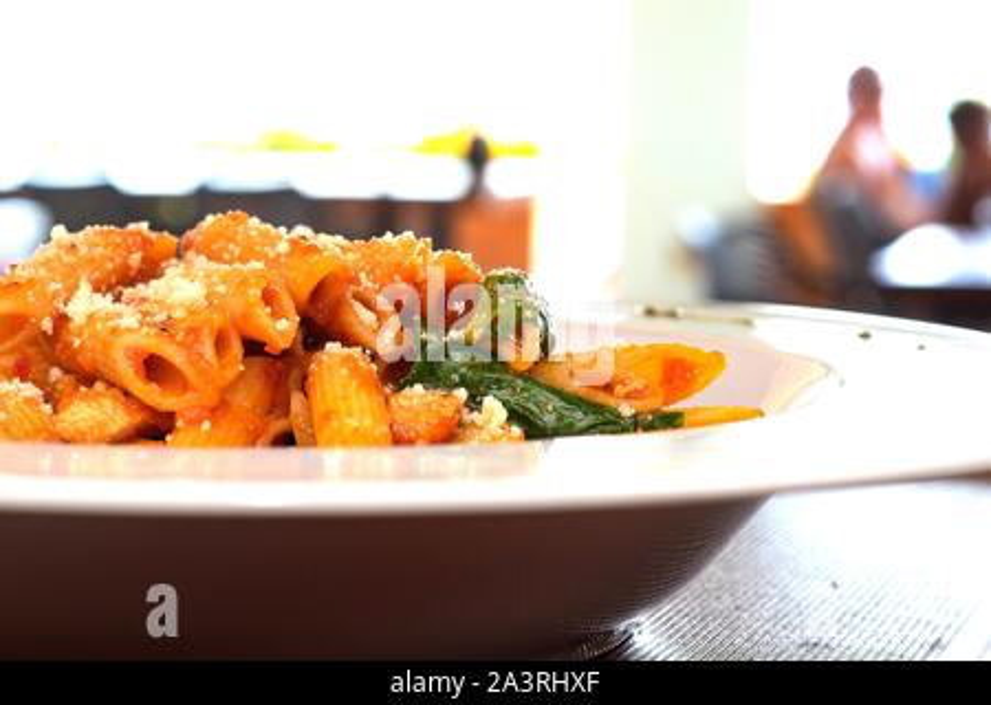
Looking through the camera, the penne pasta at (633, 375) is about 56.7 cm away.
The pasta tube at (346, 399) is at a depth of 53.0 cm.
